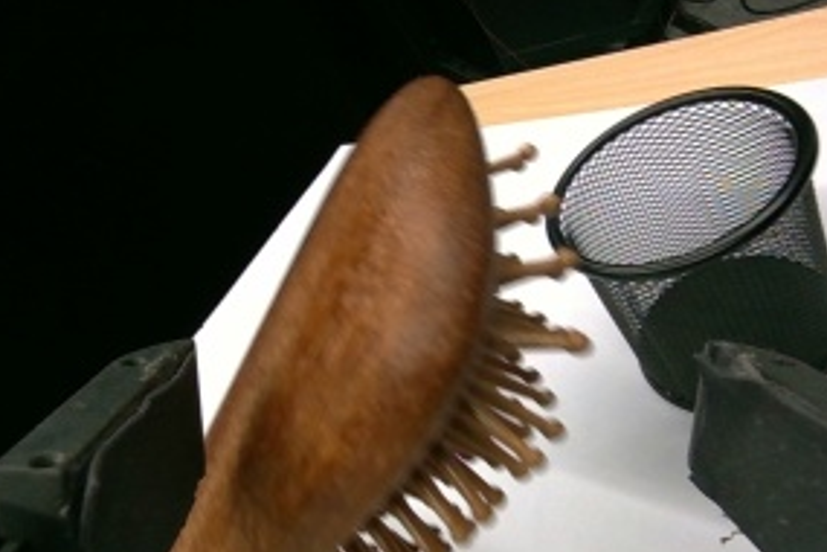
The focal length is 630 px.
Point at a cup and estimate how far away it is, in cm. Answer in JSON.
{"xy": [689, 225], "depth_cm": 26.2}
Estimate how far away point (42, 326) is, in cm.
119.3
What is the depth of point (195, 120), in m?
1.353
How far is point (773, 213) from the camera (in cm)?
18.4
